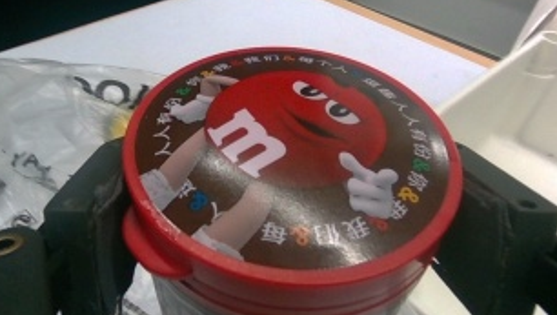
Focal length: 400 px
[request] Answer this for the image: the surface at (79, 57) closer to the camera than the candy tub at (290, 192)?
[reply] no
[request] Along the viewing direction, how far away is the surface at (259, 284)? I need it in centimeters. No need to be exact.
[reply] 5 centimeters
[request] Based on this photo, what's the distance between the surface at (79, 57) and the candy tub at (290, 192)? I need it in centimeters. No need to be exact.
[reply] 36 centimeters
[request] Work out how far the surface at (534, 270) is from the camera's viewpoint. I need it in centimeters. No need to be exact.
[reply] 7 centimeters
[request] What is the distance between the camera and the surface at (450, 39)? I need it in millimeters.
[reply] 1654 millimeters
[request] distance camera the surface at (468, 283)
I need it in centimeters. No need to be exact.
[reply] 8 centimeters
